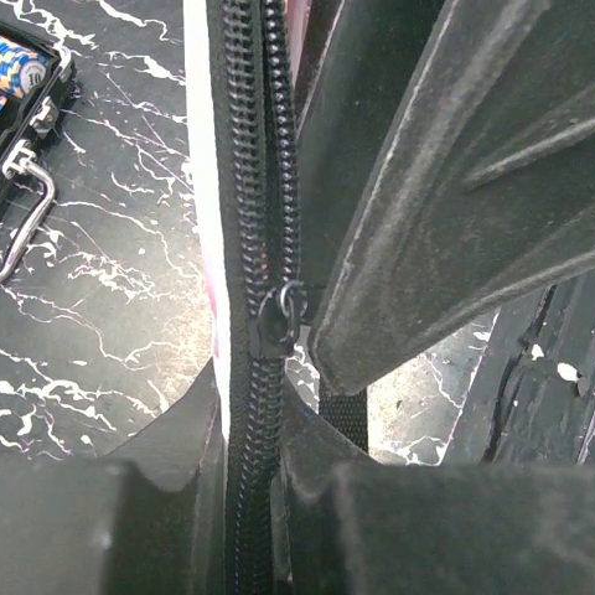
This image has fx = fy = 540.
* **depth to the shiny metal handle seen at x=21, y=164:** 42.2 centimeters.
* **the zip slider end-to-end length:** 1.3 centimeters.
